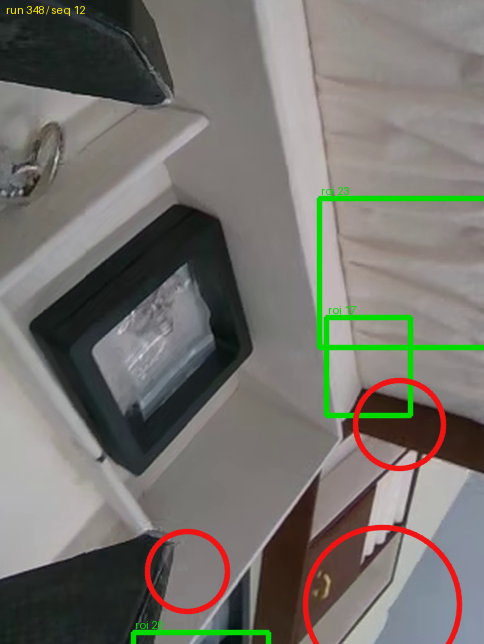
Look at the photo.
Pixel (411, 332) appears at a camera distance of 23 cm.
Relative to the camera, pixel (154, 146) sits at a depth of 16 cm.
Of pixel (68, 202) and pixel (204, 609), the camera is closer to pixel (68, 202).
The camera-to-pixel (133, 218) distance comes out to 20 cm.
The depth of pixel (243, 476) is 26 cm.
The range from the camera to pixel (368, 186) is 19 cm.
